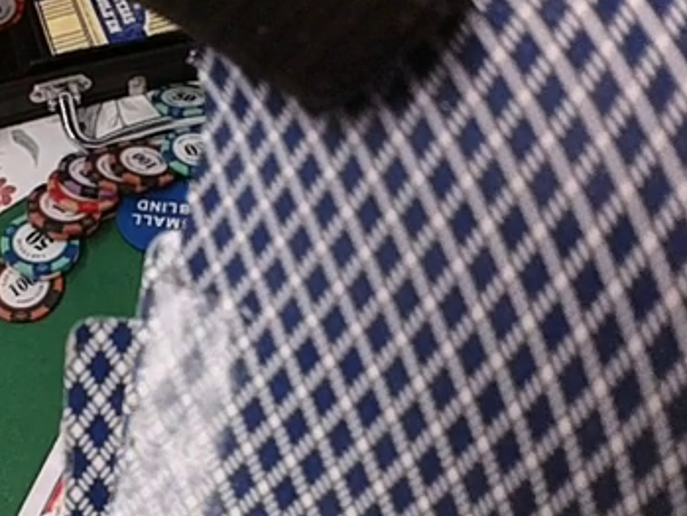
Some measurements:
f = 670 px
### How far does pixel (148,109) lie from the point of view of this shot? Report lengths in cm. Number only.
38.0

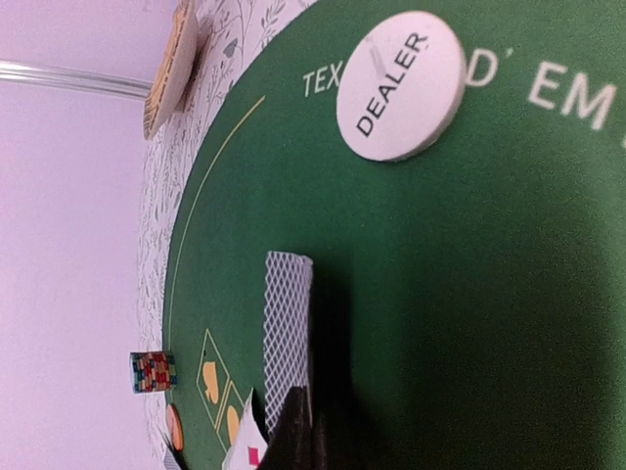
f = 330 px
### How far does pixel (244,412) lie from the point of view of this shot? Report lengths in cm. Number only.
14.8

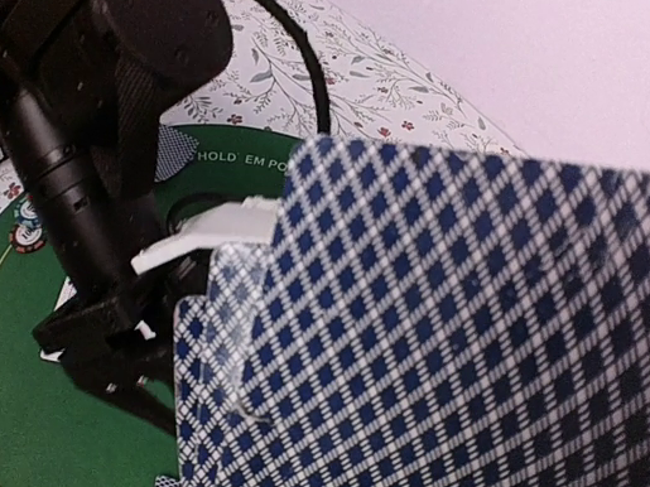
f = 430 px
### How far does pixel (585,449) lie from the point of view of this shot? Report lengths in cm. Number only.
3.4

